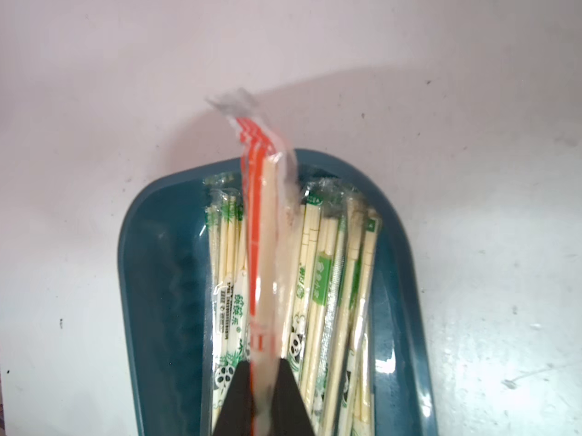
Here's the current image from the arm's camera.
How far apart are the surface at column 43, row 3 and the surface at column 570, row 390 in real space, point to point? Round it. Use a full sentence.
As the crow flies, the surface at column 43, row 3 to the surface at column 570, row 390 is 0.49 m.

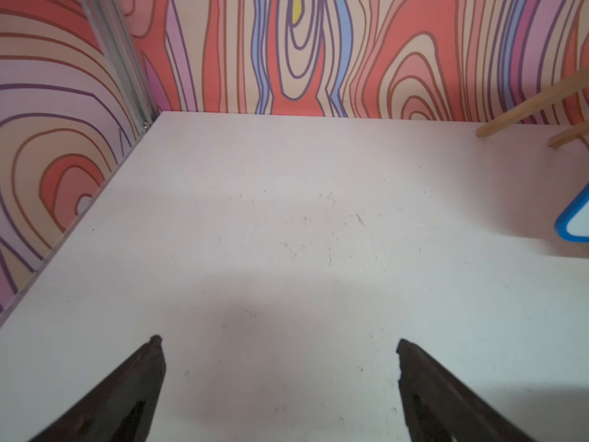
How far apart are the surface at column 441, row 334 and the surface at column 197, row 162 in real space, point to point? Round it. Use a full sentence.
As the crow flies, the surface at column 441, row 334 to the surface at column 197, row 162 is 0.32 m.

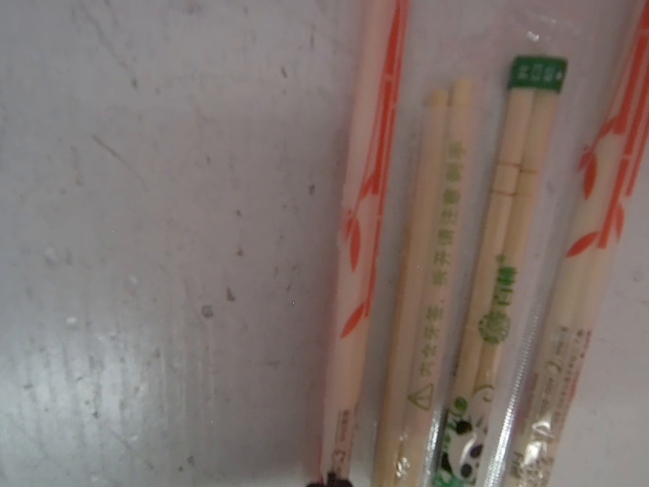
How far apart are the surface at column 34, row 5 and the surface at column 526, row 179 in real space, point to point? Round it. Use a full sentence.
As the crow flies, the surface at column 34, row 5 to the surface at column 526, row 179 is 0.10 m.

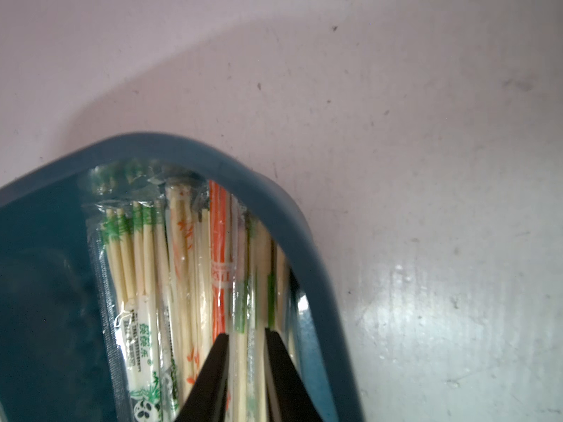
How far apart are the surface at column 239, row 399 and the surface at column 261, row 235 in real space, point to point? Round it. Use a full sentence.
As the crow flies, the surface at column 239, row 399 to the surface at column 261, row 235 is 0.09 m.

